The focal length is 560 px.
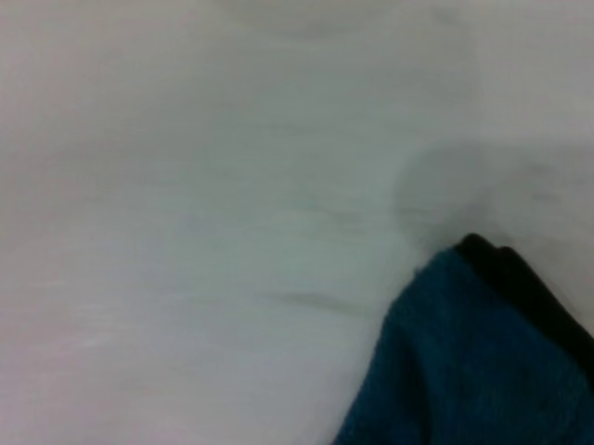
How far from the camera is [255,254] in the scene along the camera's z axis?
199 millimetres

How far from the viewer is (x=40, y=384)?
199 millimetres

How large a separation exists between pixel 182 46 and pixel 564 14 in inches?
5.45

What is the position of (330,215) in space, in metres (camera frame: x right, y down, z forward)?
(0.010, -0.003, 0.199)

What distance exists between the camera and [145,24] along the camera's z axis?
19.7 centimetres

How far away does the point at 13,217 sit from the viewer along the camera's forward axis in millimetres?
197

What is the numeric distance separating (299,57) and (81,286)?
0.365 ft

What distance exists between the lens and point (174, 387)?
20.1 centimetres

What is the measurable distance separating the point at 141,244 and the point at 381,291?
0.087 meters

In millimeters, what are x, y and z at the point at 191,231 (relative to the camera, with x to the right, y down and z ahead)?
(-40, 3, 200)

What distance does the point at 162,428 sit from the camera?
0.662 feet

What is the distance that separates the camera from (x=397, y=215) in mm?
202

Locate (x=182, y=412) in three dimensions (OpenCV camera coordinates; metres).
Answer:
(-0.043, 0.067, 0.202)

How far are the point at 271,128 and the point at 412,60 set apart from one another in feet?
0.182

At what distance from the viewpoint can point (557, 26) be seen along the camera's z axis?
20.6cm

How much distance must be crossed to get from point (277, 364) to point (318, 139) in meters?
0.082

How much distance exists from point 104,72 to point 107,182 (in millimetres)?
38

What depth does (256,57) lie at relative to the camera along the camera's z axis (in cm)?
19.7
